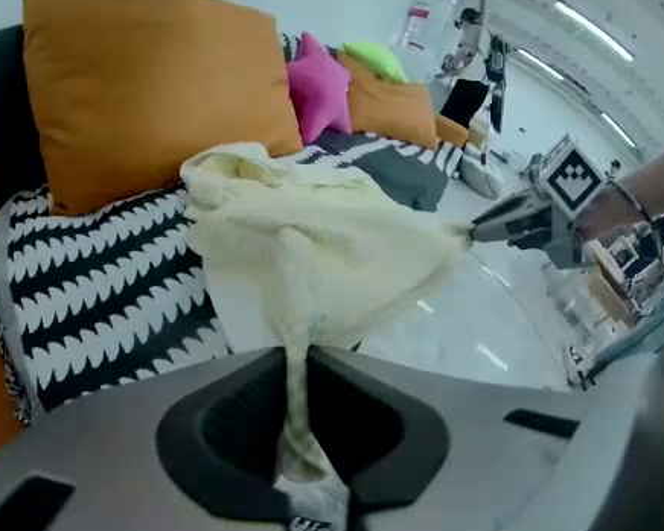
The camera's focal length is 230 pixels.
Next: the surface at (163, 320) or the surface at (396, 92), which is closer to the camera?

The surface at (163, 320).

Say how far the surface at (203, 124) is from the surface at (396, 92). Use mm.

884mm.

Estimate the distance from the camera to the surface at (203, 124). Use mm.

282mm.

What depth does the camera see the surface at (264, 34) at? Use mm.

336mm.

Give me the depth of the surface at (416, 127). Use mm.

896mm.

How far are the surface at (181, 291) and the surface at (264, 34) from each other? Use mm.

545mm.

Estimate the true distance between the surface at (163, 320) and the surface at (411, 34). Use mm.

2142mm.

